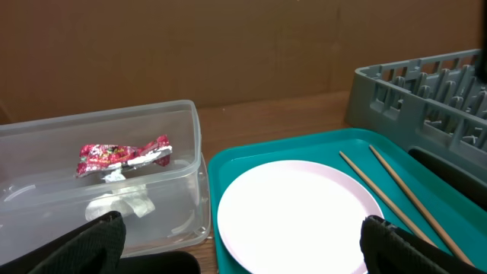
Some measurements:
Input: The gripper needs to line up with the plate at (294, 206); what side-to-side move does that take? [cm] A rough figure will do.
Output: Right 6 centimeters.
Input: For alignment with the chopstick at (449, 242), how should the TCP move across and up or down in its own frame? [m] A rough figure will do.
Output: Right 0.21 meters / down 0.14 meters.
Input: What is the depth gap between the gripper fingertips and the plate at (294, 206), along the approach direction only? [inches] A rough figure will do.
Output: Around 7 inches.
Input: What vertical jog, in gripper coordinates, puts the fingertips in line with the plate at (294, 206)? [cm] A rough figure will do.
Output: Down 14 centimeters.
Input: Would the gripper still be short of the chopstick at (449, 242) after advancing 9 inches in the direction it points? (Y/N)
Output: N.
